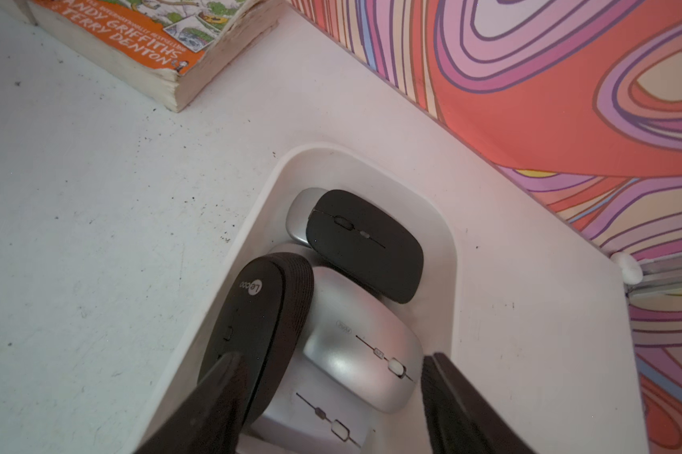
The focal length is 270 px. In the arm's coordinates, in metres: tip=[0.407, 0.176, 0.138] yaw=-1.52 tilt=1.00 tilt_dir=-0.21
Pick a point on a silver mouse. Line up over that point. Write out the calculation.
Silver mouse: pixel (359, 351)
Spot straight below the gripper: (284, 367)
Error right in the image ≈ 0.049 m
Error up in the image ≈ 0.010 m
Image right, in the arm's axes = (cos(yaw), sin(yaw)) = (cos(-1.52), sin(-1.52)) = (0.051, -0.999)
Image up, in the arm's axes = (-sin(yaw), cos(yaw)) = (0.999, 0.051)
Move = error right × image right + error up × image up = 0.049 × (0.051, -0.999) + 0.010 × (0.999, 0.051) = (0.012, -0.048) m
New position = tip + move = (0.407, 0.176) + (0.012, -0.048) = (0.419, 0.128) m
Length of the move = √(0.012² + (-0.048)²) = 0.049 m
Lined up already (within 0.02 m)? 0.049 ≥ 0.02, so no
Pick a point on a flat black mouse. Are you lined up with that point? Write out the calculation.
Flat black mouse: pixel (363, 243)
Spot straight below the gripper: (284, 367)
Error right in the image ≈ 0.049 m
Error up in the image ≈ 0.081 m
Image right, in the arm's axes = (cos(yaw), sin(yaw)) = (cos(-1.52), sin(-1.52)) = (0.051, -0.999)
Image up, in the arm's axes = (-sin(yaw), cos(yaw)) = (0.999, 0.051)
Move = error right × image right + error up × image up = 0.049 × (0.051, -0.999) + 0.081 × (0.999, 0.051) = (0.083, -0.045) m
New position = tip + move = (0.407, 0.176) + (0.083, -0.045) = (0.490, 0.131) m
Length of the move = √(0.083² + (-0.045)²) = 0.094 m
Lined up (within 0.02 m)? 0.094 ≥ 0.02, so no
